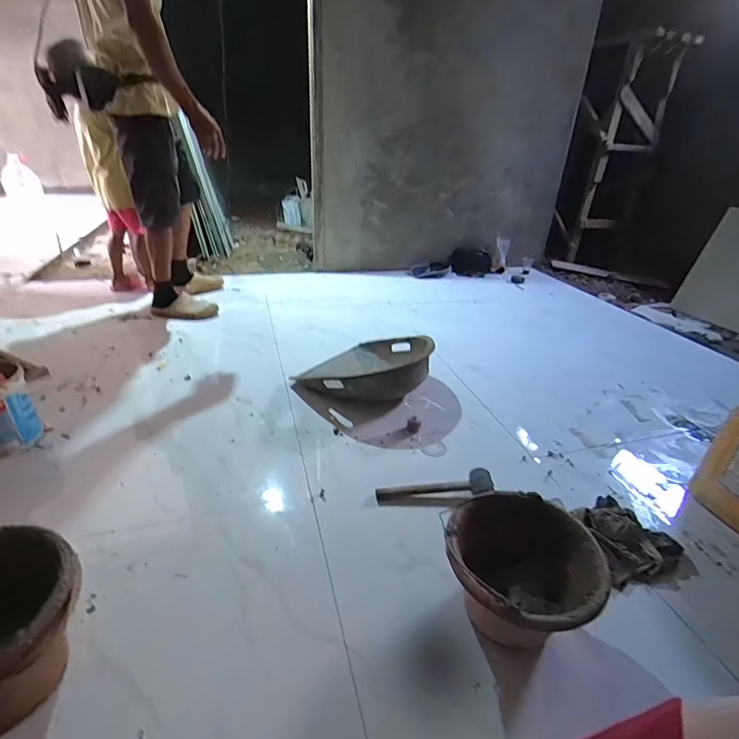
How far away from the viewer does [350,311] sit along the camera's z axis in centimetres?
222.5

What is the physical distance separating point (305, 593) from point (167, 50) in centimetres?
158.3

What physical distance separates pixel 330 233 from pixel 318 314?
649mm

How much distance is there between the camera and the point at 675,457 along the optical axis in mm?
1190

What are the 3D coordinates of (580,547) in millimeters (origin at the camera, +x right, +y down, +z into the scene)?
(358, 303, 732)

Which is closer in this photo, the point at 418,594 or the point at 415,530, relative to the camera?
the point at 418,594

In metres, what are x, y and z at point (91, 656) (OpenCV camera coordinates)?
(-0.444, 0.458, 0.687)

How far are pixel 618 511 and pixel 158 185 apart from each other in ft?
5.982

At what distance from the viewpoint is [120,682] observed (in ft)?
2.151

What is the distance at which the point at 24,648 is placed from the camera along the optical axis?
20.77 inches

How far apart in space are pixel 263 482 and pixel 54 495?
0.503 m

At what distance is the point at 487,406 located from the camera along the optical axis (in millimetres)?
1413

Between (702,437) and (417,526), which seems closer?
(417,526)

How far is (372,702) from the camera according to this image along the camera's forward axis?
64.6cm

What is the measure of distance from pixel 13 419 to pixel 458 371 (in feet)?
4.278

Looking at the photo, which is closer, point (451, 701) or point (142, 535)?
point (451, 701)

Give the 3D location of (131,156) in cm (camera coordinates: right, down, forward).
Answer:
(-87.8, -78.3, 158.4)

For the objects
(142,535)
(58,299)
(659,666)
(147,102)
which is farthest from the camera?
(58,299)

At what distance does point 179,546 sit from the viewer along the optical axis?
0.869 meters

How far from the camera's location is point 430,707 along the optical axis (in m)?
0.645

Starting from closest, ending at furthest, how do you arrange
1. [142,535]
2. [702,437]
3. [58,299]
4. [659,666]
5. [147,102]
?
1. [659,666]
2. [142,535]
3. [702,437]
4. [147,102]
5. [58,299]

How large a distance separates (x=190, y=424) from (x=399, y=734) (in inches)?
35.82

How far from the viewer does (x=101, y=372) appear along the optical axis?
1.459 m
